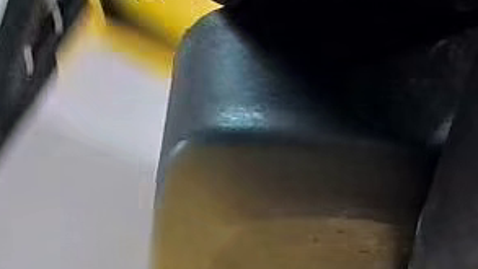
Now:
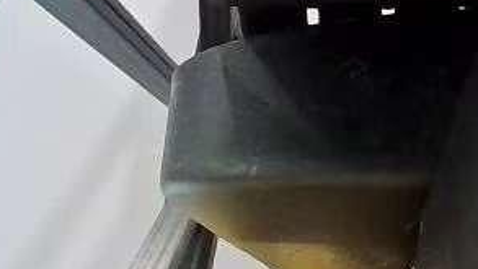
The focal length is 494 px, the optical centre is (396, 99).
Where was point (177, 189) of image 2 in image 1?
moved
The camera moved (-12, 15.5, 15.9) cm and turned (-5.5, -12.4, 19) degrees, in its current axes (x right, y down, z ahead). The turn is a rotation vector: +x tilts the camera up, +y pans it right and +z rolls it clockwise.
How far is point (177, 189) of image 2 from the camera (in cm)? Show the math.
Match in image 1: it moved, so can't triangulate
Depth ≈ 9.3 cm
